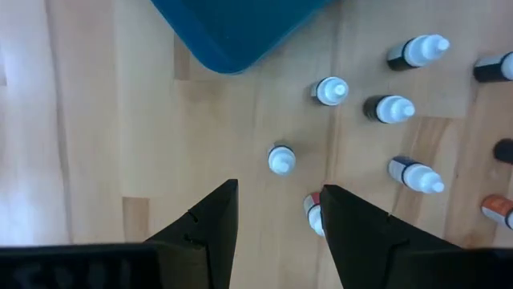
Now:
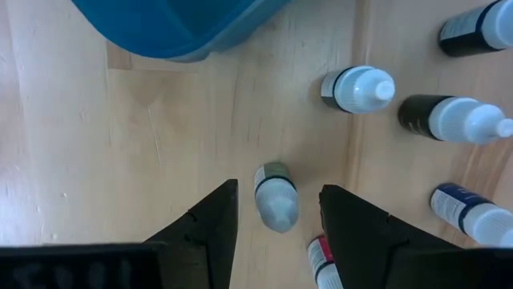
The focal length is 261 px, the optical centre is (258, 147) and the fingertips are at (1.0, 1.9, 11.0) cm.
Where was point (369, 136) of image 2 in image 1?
[343, 122]
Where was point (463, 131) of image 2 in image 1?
[391, 115]
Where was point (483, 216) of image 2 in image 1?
[412, 170]
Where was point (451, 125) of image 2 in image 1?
[386, 113]
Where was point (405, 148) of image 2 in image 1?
[368, 129]
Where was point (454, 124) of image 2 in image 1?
[387, 111]
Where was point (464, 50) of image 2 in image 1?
[402, 67]
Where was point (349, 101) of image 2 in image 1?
[324, 98]
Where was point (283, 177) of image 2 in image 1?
[286, 146]
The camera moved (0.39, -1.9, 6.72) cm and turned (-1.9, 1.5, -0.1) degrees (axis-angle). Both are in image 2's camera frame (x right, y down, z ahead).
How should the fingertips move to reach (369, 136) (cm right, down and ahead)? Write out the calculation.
Match in image 1: (343, 122)
Lens distortion: small
Corrected for the turn = (343, 122) rotated by (1.9, -1.5, 0.1) degrees = (336, 114)
Shift in x = 336 - 369 = -33 px
Pixels from centre = 336 - 258 = 78 px
Depth = (focal length * move right - pixels from centre * move ahead) / shift = (261 * 0.39 - 78 * 6.72) / (-33) = (101.79 - 524.16) / (-33) = -422.37 / (-33) = 12.8 cm
Right of the camera = (x - centre x) * depth / focal length = (369 - 258) * 12.8 / 261 = 5.4 cm
Down from the camera = (y - centre y) * depth / focal length = (136 - 147) * 12.8 / 261 = -0.5 cm
Offset = (right, down, depth) - fingertips = (5.4, -0.5, 12.8) - (1.0, 1.9, 11.0) = (4.4, -2.4, 1.8) cm
Between the fingers? no
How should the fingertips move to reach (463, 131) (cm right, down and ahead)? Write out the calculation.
Match in image 1: (391, 115)
Lens distortion: small
Corrected for the turn = (391, 115) rotated by (1.9, -1.5, 0.1) degrees = (383, 107)
Shift in x = 383 - 463 = -80 px
Pixels from centre = 383 - 258 = 125 px
Depth = (focal length * move right - pixels from centre * move ahead) / shift = (261 * 0.39 - 125 * 6.72) / (-80) = (101.79 - 840) / (-80) = -738.21 / (-80) = 9.2 cm
Right of the camera ≈ 7.4 cm
Down from the camera ≈ -0.6 cm
Offset = (right, down, depth) - fingertips = (7.4, -0.6, 9.2) - (1.0, 1.9, 11.0) = (6.4, -2.5, -1.8) cm
Between the fingers? no
